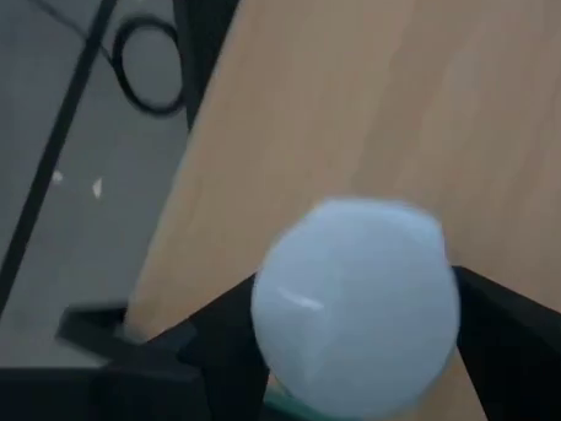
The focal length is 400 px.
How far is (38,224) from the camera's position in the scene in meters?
1.566

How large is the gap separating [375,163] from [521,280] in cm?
7.0

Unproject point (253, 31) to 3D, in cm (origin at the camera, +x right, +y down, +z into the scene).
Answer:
(-1.2, -8.1, 18.2)

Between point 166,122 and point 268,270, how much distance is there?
1453mm

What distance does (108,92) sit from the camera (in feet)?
5.092

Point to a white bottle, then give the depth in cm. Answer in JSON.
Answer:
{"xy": [354, 305], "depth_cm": 7.6}

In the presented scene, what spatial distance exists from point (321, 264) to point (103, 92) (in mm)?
1682

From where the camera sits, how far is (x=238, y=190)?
0.573 feet

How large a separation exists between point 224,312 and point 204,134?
11.9cm

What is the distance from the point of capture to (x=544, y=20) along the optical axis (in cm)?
14.4

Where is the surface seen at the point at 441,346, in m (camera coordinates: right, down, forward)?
(0.032, 0.027, 0.074)

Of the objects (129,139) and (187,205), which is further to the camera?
(129,139)

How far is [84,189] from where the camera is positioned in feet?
4.995

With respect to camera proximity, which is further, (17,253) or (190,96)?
(17,253)

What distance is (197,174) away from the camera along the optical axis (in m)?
0.182

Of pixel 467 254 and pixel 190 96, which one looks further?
pixel 190 96

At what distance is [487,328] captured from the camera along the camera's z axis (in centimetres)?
7.8

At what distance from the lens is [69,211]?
5.015 ft
